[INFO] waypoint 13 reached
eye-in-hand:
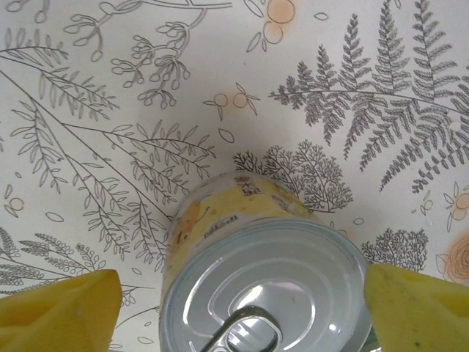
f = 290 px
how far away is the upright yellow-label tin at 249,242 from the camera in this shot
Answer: 3.4 inches
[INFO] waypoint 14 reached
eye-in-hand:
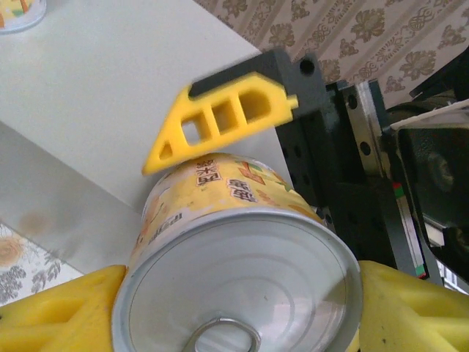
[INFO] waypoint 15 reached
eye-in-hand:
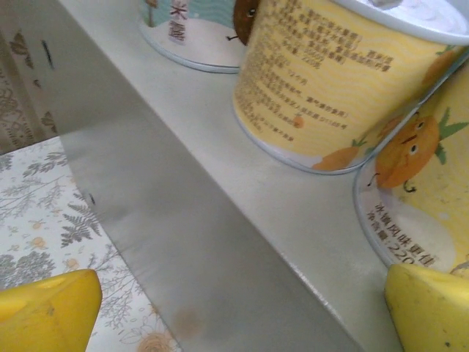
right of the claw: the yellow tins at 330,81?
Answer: Yes
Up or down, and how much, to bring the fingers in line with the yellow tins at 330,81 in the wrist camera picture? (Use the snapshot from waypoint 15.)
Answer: Up 2.4 inches
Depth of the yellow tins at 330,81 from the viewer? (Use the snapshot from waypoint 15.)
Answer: 3.5 inches
